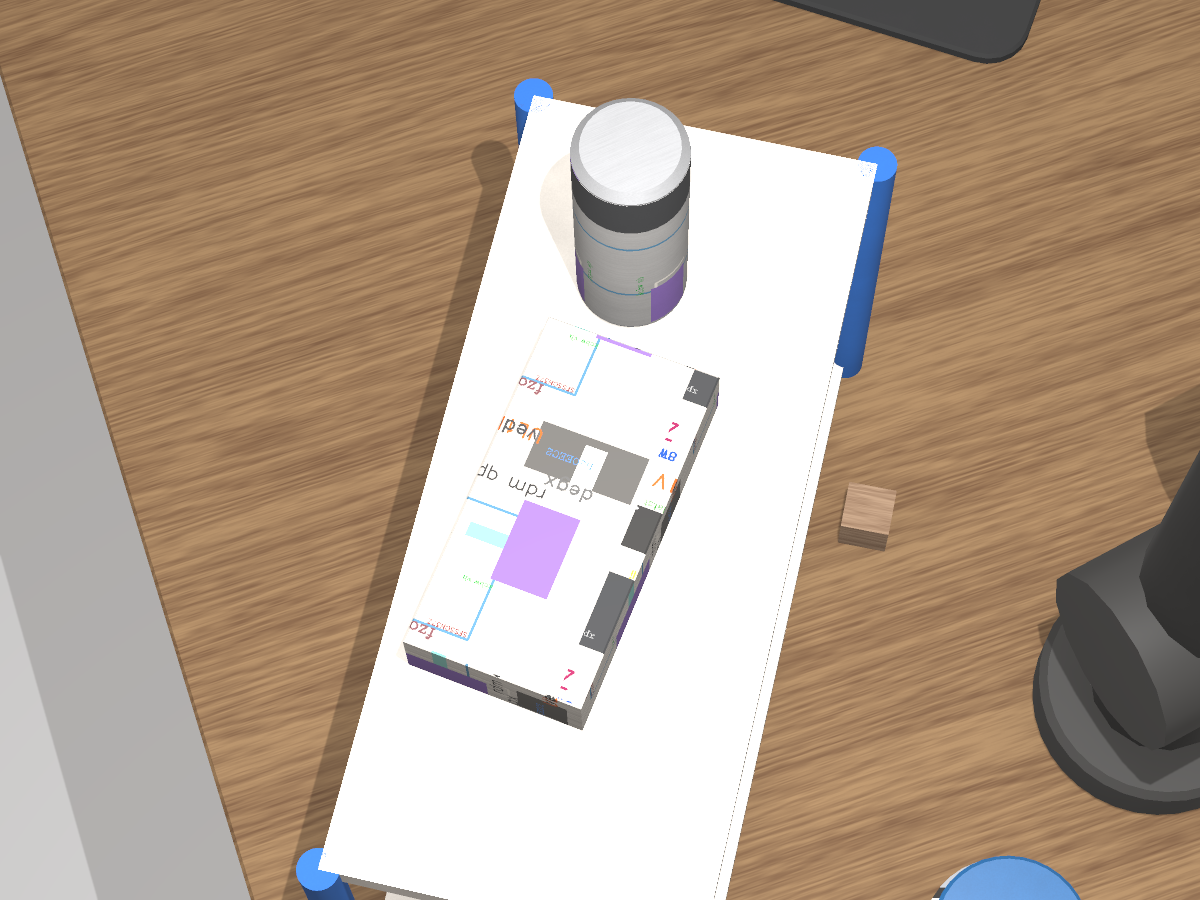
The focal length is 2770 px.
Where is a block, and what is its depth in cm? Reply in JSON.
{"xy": [867, 516], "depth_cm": 151.0}
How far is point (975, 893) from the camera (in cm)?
132.9
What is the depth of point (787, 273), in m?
1.332
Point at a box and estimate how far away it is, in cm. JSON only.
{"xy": [563, 523], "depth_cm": 124.8}
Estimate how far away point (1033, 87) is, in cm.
164.0
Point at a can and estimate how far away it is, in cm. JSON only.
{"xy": [631, 210], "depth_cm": 120.6}
